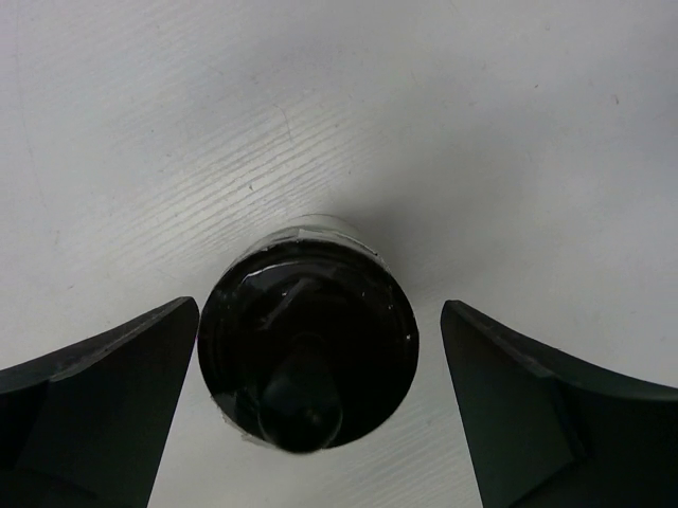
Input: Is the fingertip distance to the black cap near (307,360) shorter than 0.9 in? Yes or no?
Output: No
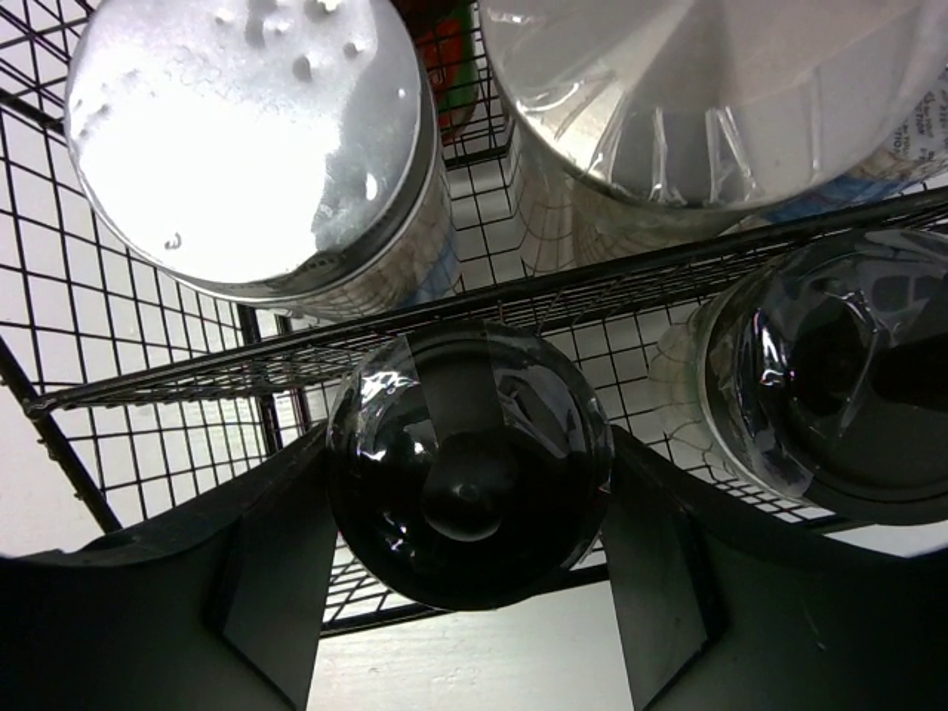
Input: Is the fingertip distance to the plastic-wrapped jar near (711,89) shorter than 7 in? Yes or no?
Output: Yes
